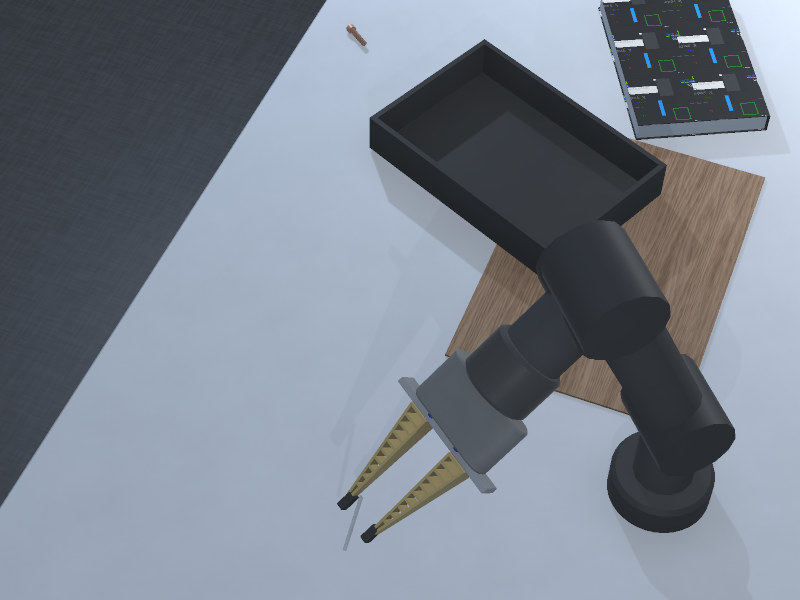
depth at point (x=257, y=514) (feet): 4.9
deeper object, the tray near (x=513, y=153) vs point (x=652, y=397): tray near (x=513, y=153)
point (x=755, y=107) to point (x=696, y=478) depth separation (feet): 1.0
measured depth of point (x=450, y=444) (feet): 4.3
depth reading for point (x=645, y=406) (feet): 4.5
